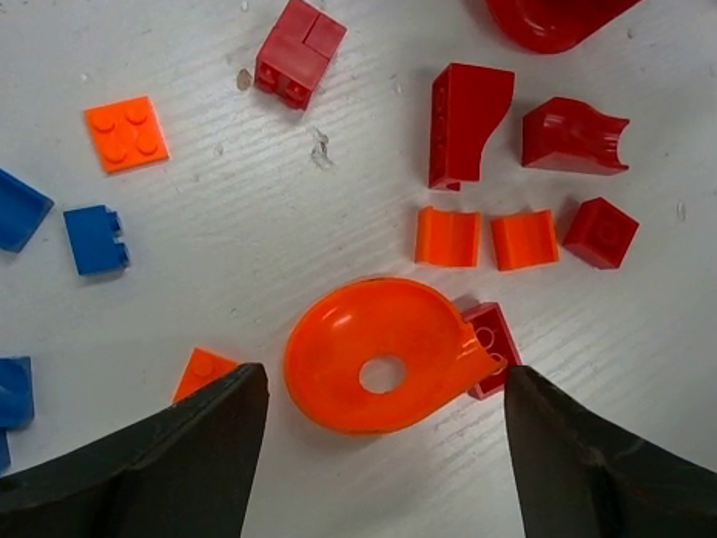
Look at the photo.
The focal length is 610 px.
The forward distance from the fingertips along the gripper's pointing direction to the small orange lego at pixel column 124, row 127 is 5.1 centimeters.
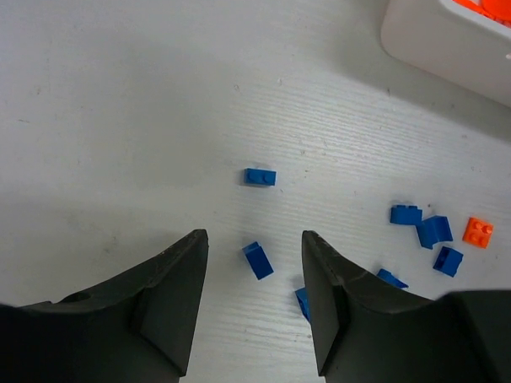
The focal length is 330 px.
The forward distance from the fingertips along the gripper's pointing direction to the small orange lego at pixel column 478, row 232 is 3.3 centimeters.
